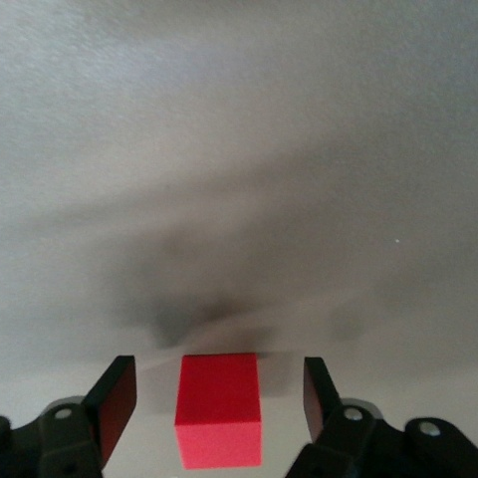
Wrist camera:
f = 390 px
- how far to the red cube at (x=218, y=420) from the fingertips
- Around 2.1 cm
